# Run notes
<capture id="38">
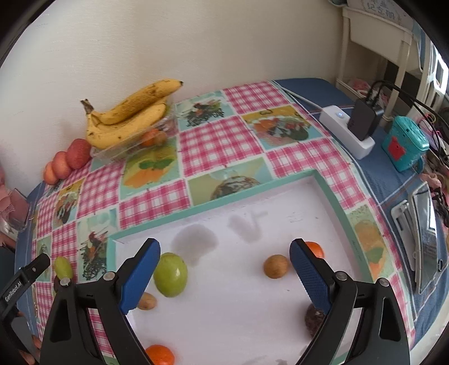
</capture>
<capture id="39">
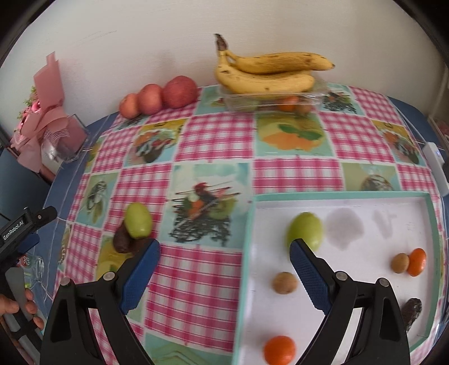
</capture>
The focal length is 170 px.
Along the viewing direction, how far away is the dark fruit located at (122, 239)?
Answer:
190 mm
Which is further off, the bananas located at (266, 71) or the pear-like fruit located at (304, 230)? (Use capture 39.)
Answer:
the bananas
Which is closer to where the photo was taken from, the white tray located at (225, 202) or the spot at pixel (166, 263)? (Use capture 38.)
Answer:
the spot at pixel (166, 263)
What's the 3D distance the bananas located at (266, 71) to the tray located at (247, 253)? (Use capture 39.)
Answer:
277 mm
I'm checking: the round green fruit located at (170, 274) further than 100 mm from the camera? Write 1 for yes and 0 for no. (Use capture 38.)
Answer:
1
